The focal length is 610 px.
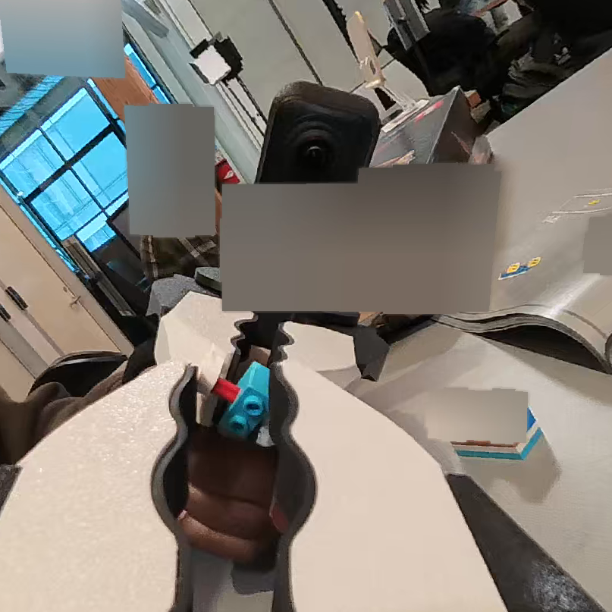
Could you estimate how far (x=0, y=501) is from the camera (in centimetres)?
7.9

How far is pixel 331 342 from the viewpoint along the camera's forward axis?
8.66 inches

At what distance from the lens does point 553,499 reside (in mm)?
216

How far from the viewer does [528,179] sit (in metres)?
0.55

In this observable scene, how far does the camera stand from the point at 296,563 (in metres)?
0.07
